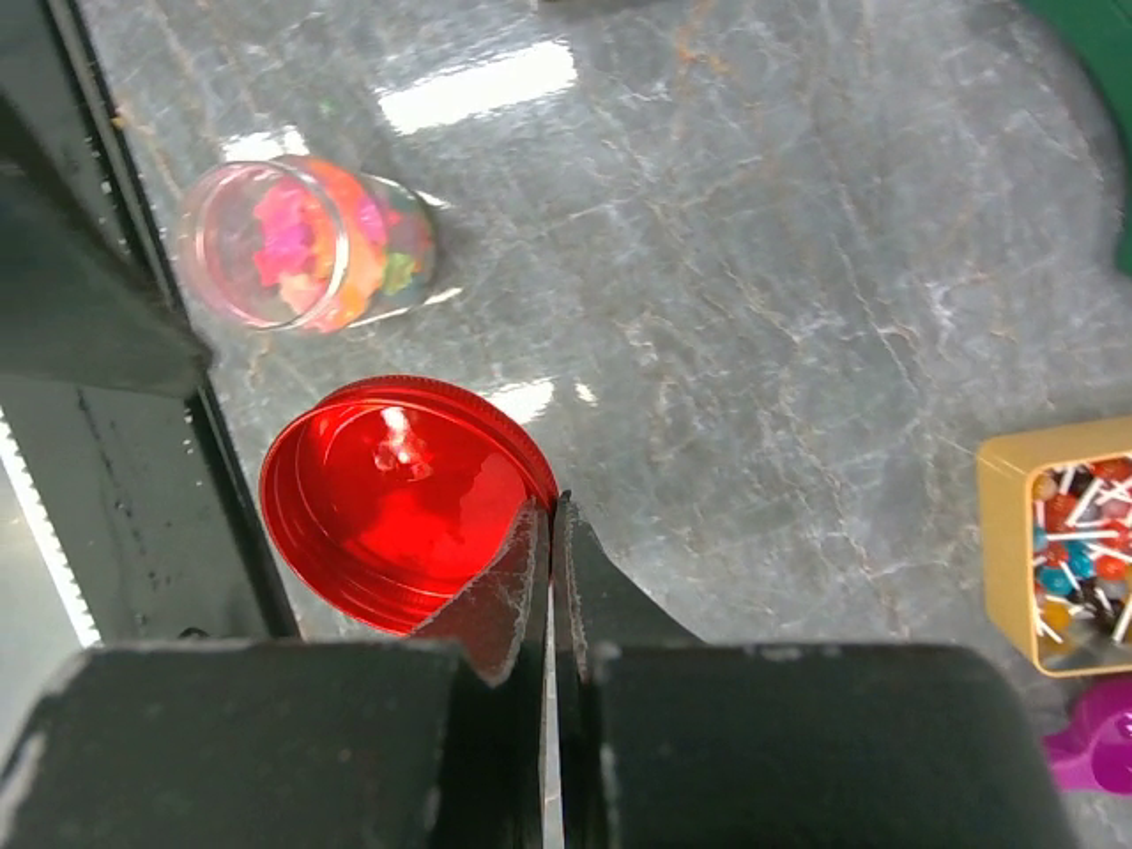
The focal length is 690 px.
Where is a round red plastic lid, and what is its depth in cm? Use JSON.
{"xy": [395, 487], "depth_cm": 15.1}
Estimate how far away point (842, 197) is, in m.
0.35
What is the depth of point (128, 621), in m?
0.44
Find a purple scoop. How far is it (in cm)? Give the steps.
Position in the image: (1090, 752)
Edges: (1087, 694), (1087, 789)
Span in the image = 789 - 694 = 95 px
Physical span ≈ 4.9 cm
Depth = focal length * physical span / span in the image = 690 * 4.9 / 95 = 35.6 cm
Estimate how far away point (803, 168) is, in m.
0.35
